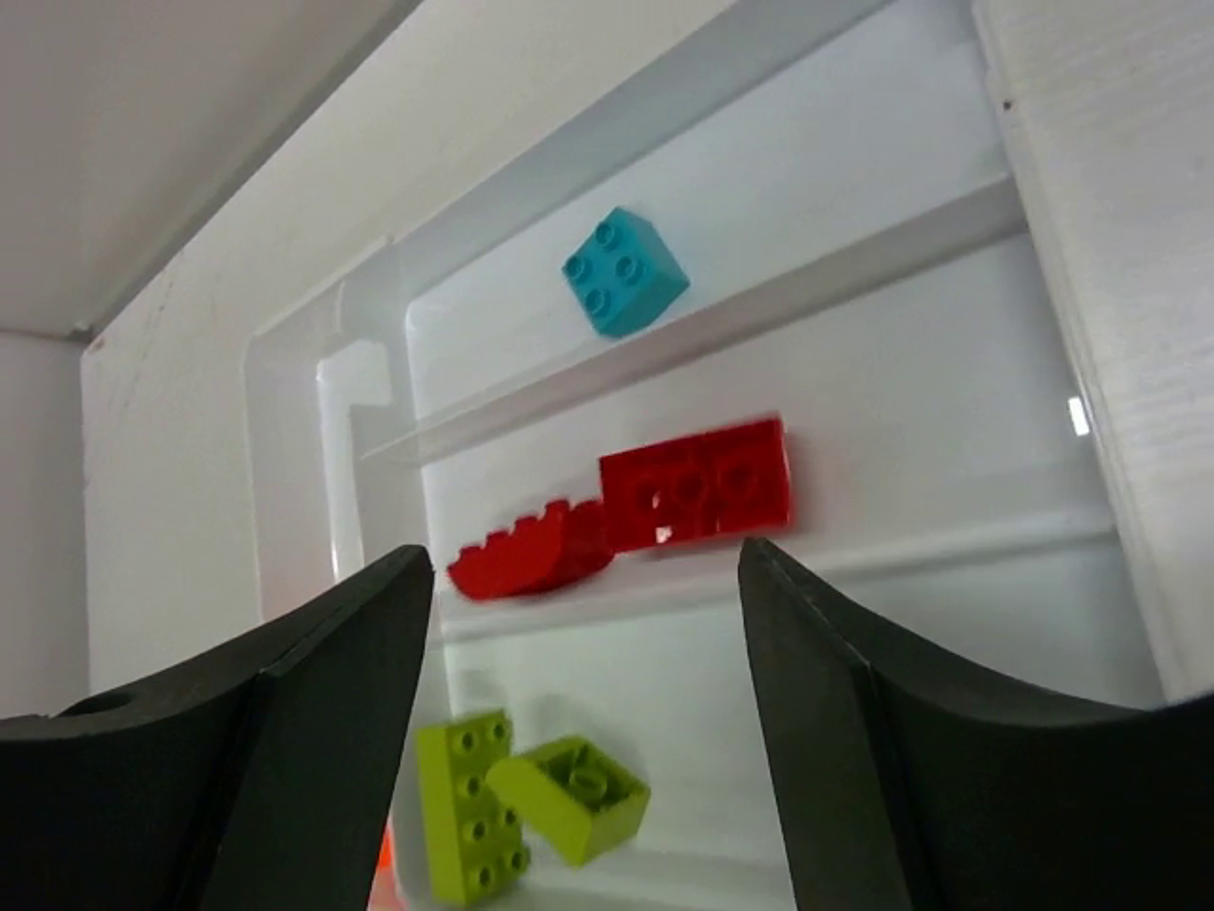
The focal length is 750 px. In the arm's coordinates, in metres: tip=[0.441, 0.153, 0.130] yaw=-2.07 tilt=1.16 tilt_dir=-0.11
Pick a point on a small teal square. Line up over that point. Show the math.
Small teal square: at (621, 274)
Spot straight below the gripper: (811, 557)
Error right in the image ≈ -0.049 m
Error up in the image ≈ 0.094 m
Image right, in the arm's axes = (cos(yaw), sin(yaw)) = (cos(-2.07), sin(-2.07)) = (-0.479, -0.878)
Image up, in the arm's axes = (-sin(yaw), cos(yaw)) = (0.878, -0.479)
Move = error right × image right + error up × image up = -0.049 × (-0.479, -0.878) + 0.094 × (0.878, -0.479) = (0.106, -0.002) m
New position = tip + move = (0.441, 0.153) + (0.106, -0.002) = (0.547, 0.151) m
Distance to move = √(0.106² + (-0.002)²) = 0.106 m
Lined up before moving (within 0.02 m)? 0.106 ≥ 0.02, so no
